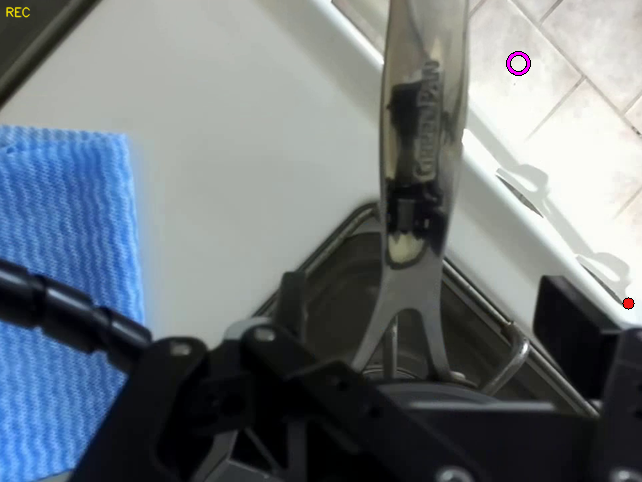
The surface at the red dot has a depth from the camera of 13.4in.
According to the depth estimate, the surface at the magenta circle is 46.5in from the camera.
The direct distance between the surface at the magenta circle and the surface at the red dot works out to 39.4in.
